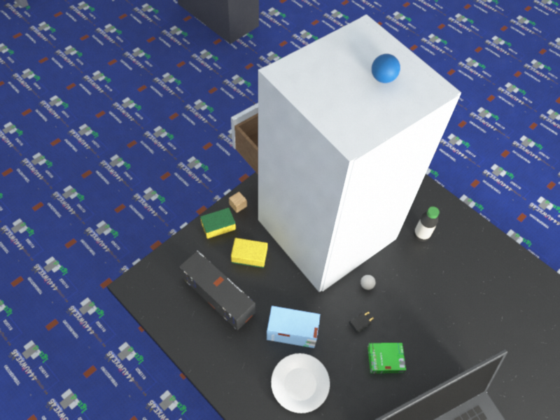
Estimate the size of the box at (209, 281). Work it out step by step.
Real size ≈ 22.4 cm
Endpoints: (187, 260), (248, 318)
Apparent size = √((248 − 187)² + (318 − 260)²) = 84 px
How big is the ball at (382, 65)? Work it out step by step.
Real size ≈ 5.6 cm
Endpoints: (375, 58), (396, 78)
Apparent size = √((396 − 375)² + (78 − 58)²) = 29 px
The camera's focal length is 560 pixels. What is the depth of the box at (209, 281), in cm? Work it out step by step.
Distance = focal length × real size ÷ apparent size = 560 × 22.4 ÷ 84 = 149.3 cm
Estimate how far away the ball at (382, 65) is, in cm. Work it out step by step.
Distance = focal length × real size ÷ apparent size = 560 × 5.6 ÷ 29 = 108.1 cm
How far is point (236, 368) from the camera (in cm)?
139.9
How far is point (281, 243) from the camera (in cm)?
156.7
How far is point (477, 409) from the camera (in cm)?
135.3
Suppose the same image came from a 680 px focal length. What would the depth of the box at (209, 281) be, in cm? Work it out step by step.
Distance = focal length × real size ÷ apparent size = 680 × 22.4 ÷ 84 = 181.3 cm
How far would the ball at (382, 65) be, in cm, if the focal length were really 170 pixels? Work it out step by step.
Distance = focal length × real size ÷ apparent size = 170 × 5.6 ÷ 29 = 32.8 cm
